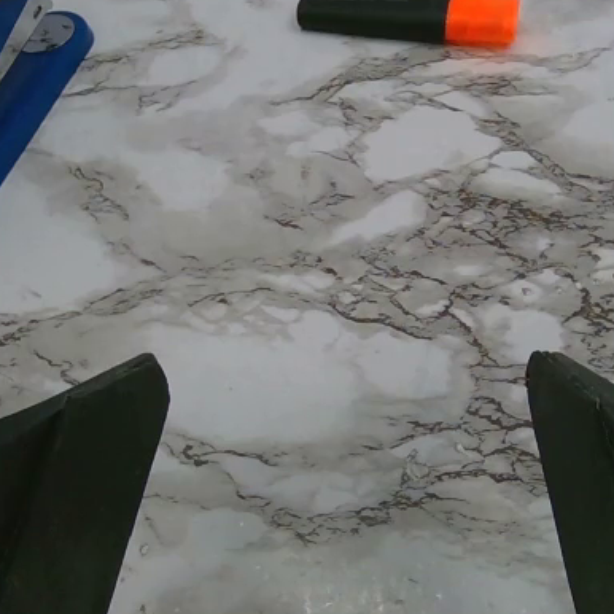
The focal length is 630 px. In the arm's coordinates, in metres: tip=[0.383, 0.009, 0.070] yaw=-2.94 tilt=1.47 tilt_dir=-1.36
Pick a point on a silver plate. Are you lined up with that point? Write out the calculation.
Silver plate: pixel (54, 31)
Where the gripper would land if lowered vertically: (360, 450)
Error right in the image ~ -0.148 m
Error up in the image ~ 0.204 m
Image right, in the arm's axes = (cos(yaw), sin(yaw)) = (cos(-2.94), sin(-2.94)) = (-0.980, -0.200)
Image up, in the arm's axes = (-sin(yaw), cos(yaw)) = (0.200, -0.980)
Move = error right * image right + error up * image up = -0.148 * (-0.980, -0.200) + 0.204 * (0.200, -0.980) = (0.186, -0.170) m
Goal = tip + move = (0.383, 0.009) + (0.186, -0.170) = (0.569, -0.161) m
Length of the move = sqrt(0.186**2 + (-0.170)**2) = 0.252 m
Lined up (within 0.02 m)? 0.252 >= 0.02, so no
